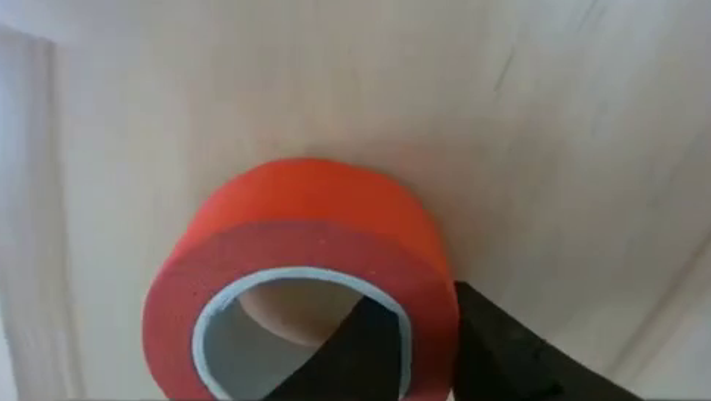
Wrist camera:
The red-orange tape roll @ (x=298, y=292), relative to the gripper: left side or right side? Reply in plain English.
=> Hmm, left.
